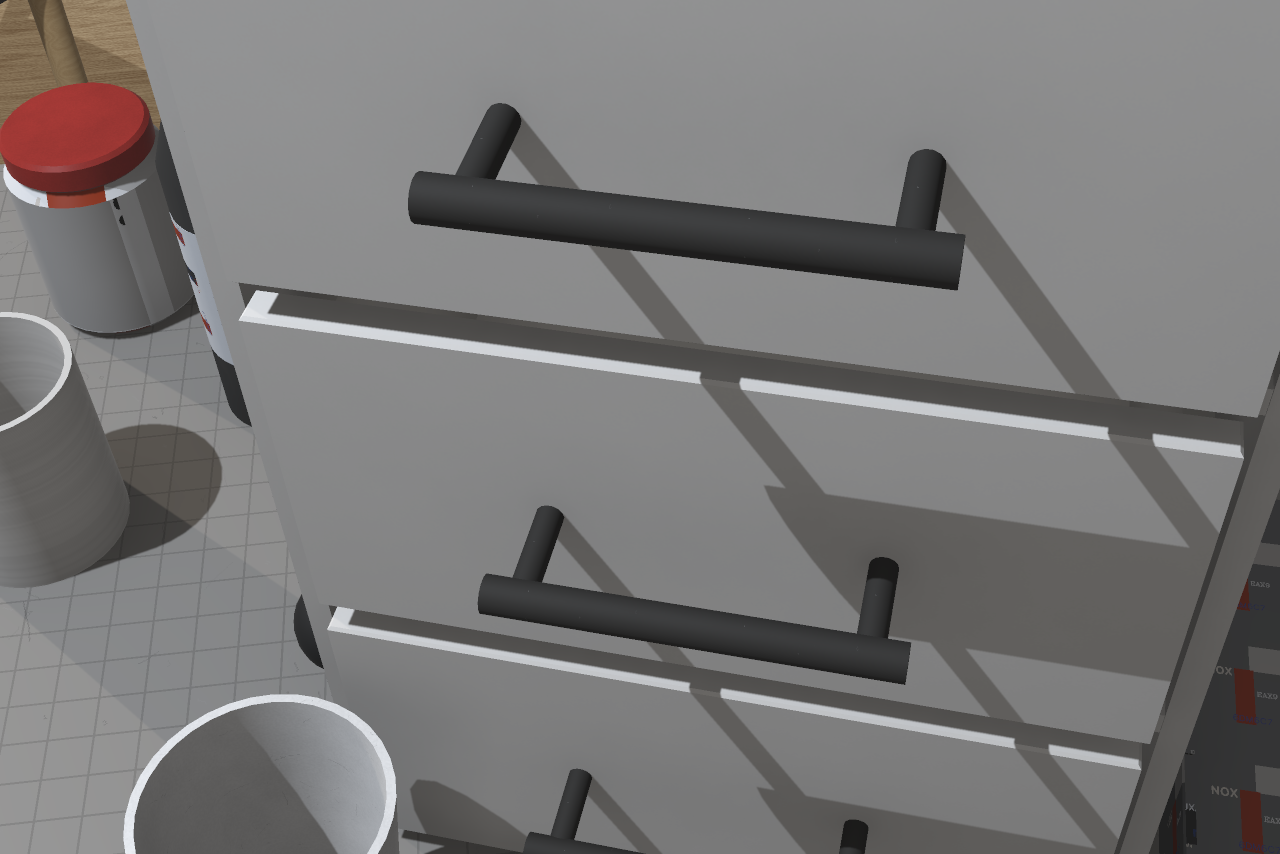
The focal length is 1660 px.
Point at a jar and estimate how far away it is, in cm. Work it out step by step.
Location: (95, 206)
Endpoints: (66, 85), (119, 332)
Span in the image = √((119 - 66)² + (332 - 85)²) = 253 px
Actual span ≈ 11.9 cm
Depth = focal length × actual span / span in the image = 1660 × 11.9 / 253 = 78.1 cm
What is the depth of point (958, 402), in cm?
40.0
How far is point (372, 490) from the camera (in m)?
0.470
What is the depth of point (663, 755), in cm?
53.4
